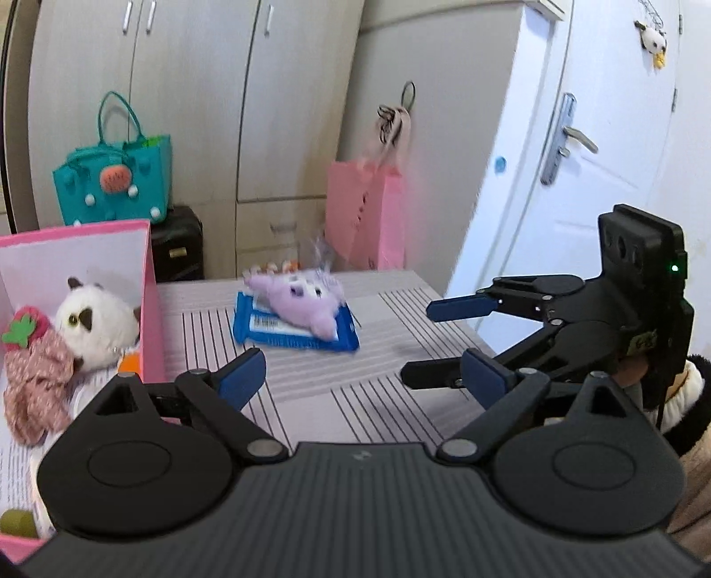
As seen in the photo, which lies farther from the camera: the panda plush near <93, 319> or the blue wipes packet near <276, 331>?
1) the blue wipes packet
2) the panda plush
1
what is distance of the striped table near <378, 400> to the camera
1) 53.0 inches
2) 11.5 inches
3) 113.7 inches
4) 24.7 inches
2
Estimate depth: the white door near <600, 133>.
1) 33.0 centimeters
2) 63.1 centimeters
2
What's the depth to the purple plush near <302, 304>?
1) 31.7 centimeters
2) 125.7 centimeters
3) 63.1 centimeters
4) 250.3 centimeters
1
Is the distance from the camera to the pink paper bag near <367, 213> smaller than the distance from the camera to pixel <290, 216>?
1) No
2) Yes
2
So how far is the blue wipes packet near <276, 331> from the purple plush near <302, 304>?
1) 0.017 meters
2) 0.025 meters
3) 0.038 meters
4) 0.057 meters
3
